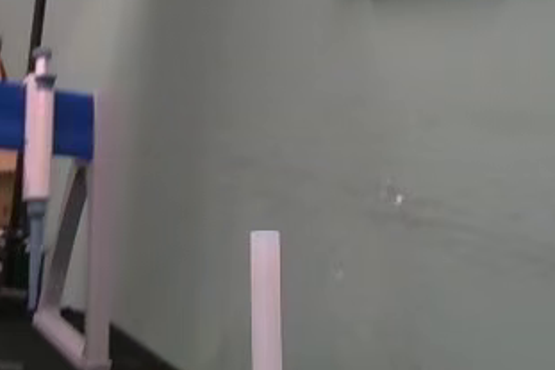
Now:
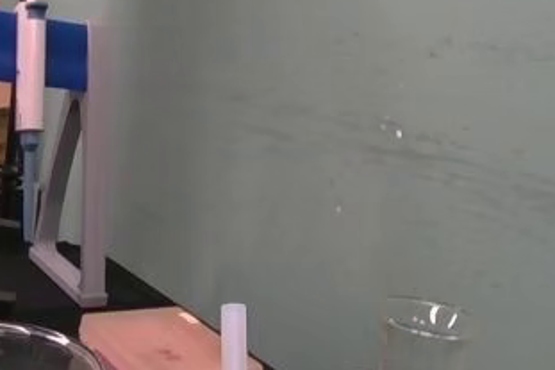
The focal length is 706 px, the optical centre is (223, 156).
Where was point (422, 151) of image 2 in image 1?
[422, 216]
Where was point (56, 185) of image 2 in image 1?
[61, 250]
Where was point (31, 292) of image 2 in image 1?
[36, 361]
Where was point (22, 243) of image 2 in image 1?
[26, 311]
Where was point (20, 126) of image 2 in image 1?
[27, 194]
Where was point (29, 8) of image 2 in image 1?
[38, 80]
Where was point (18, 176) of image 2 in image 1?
[23, 240]
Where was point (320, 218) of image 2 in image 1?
[323, 283]
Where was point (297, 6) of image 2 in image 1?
[297, 73]
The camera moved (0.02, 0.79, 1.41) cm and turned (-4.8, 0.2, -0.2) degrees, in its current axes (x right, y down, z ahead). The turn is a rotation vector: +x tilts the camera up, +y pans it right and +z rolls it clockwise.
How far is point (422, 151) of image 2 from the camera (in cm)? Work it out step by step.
Match in image 1: (422, 216)
Lens distortion: small
With the camera's turn undone = (422, 216) rotated by (4.8, -0.2, 0.2) degrees = (419, 157)
Shift in y = 157 - 151 = 6 px, too small to triangulate
Depth by eye ~ 82.5 cm
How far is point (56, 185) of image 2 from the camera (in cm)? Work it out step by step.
Match in image 1: (61, 250)
Lens distortion: small
With the camera's turn undone = (61, 250) rotated by (4.8, -0.2, 0.2) degrees = (59, 190)
Shift in y = 190 - 185 = 5 px, too small to triangulate
Depth by eye ~ 77.9 cm
